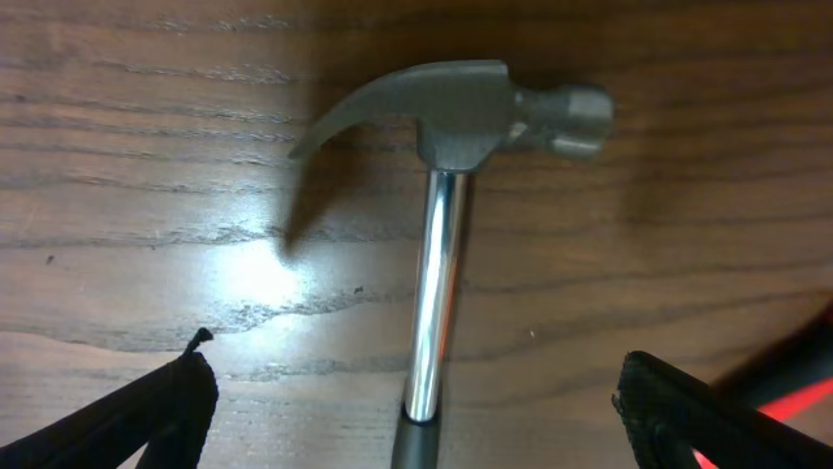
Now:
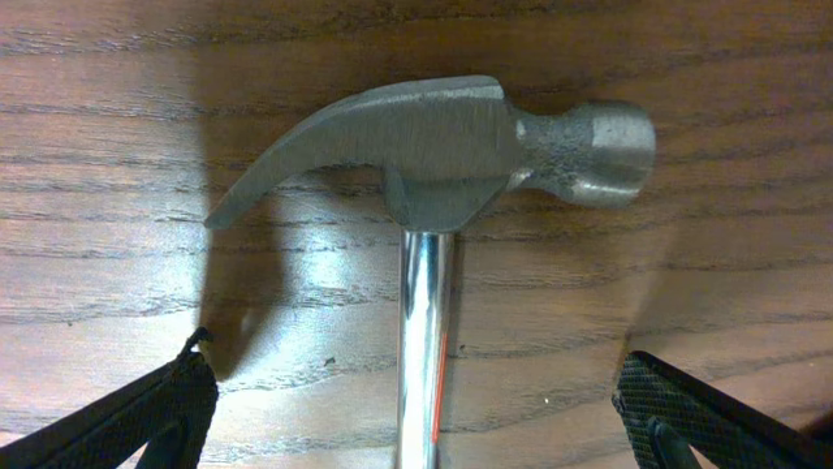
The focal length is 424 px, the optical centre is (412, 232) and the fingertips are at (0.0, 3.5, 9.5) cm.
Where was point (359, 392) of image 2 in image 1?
[380, 320]
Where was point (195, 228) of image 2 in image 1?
[265, 170]
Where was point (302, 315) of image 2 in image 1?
[340, 249]
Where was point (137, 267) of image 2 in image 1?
[214, 201]
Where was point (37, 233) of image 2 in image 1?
[141, 170]
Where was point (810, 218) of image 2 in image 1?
[735, 185]
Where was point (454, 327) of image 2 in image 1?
[462, 264]
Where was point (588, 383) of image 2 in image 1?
[566, 319]
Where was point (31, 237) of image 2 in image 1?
[136, 173]
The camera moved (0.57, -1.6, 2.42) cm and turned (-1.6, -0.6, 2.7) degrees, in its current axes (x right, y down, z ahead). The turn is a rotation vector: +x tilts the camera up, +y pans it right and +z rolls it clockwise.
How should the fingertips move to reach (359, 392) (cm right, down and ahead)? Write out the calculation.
In image 1: (380, 320)
Lens distortion: small
With the camera's turn undone = (380, 320) rotated by (1.6, 0.6, -2.7) degrees = (388, 309)
Parallax in y = 309 - 392 = -83 px
Pixels from centre = 309 - 232 = 77 px
Depth = (focal length × move down - pixels from centre × move ahead) / parallax = (424 × (-1.6) - 77 × 2.42) / (-83) = (-678.4 - 186.34) / (-83) = -864.74 / (-83) = 10.4 cm
Right of the camera = (x - centre x) × depth / focal length = (359 - 412) × 10.4 / 424 = -1.3 cm
Down from the camera = (y - centre y) × depth / focal length = (392 - 232) × 10.4 / 424 = 3.9 cm
From the fingertips = (right, down, depth) - fingertips = (-1.3, 3.9, 10.4) - (0.0, 3.5, 9.5) = (-1.3, 0.4, 0.9) cm
Would closing now pinch that exact spot? maybe
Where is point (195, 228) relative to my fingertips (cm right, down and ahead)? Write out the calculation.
In image 1: (265, 170)
Lens distortion: small
With the camera's turn undone = (265, 170) rotated by (1.6, 0.6, -2.7) degrees = (266, 165)
Parallax in x = 266 - 195 = 71 px
Pixels from centre = 266 - 412 = -146 px
Depth = (focal length × move right - pixels from centre × move ahead) / parallax = (424 × 0.57 - (-146) × 2.42) / 71 = (241.68 - (-353.32)) / 71 = 595 / 71 = 8.4 cm
Right of the camera = (x - centre x) × depth / focal length = (195 - 412) × 8.4 / 424 = -4.3 cm
Down from the camera = (y - centre y) × depth / focal length = (228 - 232) × 8.4 / 424 = -0.1 cm
From the fingertips = (right, down, depth) - fingertips = (-4.3, -0.1, 8.4) - (0.0, 3.5, 9.5) = (-4.3, -3.6, -1.1) cm
Would closing now pinch that exact spot? no
